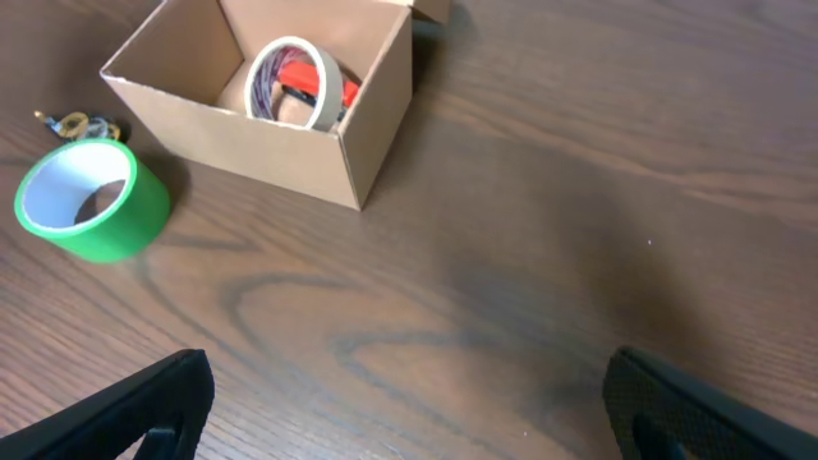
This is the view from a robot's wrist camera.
Input: What's the sideways correction so the jaws line up with the green tape roll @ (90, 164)?
1: right 10.5 inches 2: left 10.5 inches
Output: 2: left 10.5 inches
Input: What's the sideways correction so the jaws line up with the box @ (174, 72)?
1: left 7.9 inches 2: right 7.9 inches
Output: 1: left 7.9 inches
Input: What's the sideways correction so the jaws line up with the red utility knife?
1: right 3.9 inches 2: left 3.9 inches
Output: 2: left 3.9 inches
Input: how far do I still have to push forward to be even with the box
1: 16.8 inches 2: 23.5 inches 3: 12.0 inches 4: 33.0 inches
Output: 3: 12.0 inches
Input: Would moving the gripper 7 inches in its pointing direction leave it still before the green tape roll?
1: No 2: Yes
Output: 2: Yes
